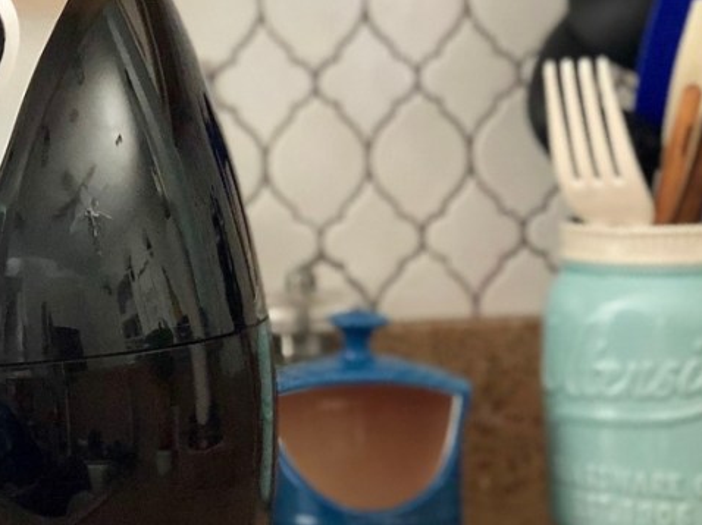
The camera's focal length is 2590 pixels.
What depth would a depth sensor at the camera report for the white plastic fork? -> 4.4 ft
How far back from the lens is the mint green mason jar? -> 4.3 ft
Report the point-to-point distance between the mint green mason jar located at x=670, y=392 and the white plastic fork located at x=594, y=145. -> 0.4 ft
